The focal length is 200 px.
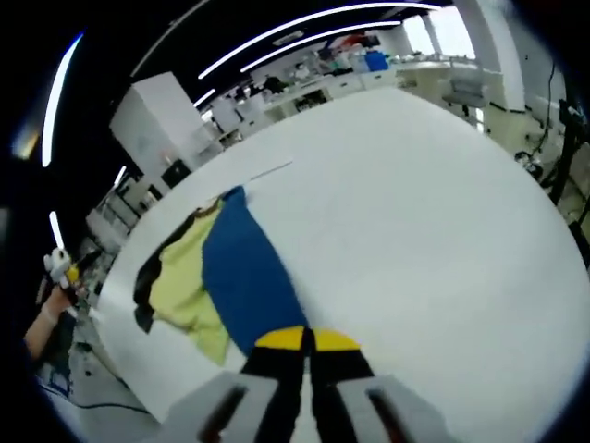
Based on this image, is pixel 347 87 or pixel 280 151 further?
pixel 347 87

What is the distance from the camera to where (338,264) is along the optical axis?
0.204m

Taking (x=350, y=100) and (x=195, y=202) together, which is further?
(x=350, y=100)

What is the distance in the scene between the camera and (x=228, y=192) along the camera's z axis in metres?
0.444

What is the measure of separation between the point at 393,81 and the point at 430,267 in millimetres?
2380

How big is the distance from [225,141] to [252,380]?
12.089 feet

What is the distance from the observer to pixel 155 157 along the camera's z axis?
236.2 cm

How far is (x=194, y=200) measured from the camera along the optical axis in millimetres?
665

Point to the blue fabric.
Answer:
(244, 273)

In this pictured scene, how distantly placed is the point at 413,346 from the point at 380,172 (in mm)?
249

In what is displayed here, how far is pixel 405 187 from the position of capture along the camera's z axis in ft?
0.769

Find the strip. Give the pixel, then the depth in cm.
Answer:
[273, 170], 47.2 cm

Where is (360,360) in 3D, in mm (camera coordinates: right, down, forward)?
(29, 62, 67)

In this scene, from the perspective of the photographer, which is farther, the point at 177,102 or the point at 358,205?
the point at 177,102

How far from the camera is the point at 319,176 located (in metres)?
0.351

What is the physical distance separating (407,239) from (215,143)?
125.22 inches

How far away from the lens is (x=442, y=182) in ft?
0.678

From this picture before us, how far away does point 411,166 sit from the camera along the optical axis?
0.257 metres

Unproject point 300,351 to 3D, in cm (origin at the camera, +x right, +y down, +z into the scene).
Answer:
(0.2, 6.3, 7.9)
